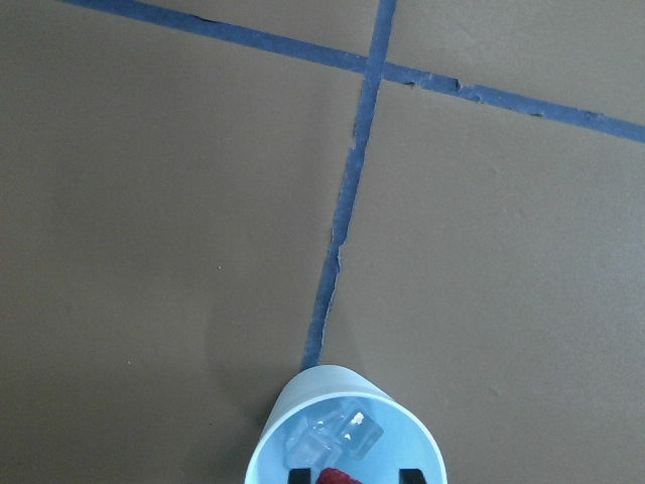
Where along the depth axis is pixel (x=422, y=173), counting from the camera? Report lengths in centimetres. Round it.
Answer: 26 cm.
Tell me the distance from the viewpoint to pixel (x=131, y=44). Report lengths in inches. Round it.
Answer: 10 in.
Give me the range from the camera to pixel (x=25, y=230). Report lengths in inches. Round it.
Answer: 10 in.
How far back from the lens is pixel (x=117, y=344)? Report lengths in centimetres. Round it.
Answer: 25 cm.
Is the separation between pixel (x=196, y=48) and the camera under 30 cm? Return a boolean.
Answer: True
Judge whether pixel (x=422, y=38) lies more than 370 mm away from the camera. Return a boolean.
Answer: False
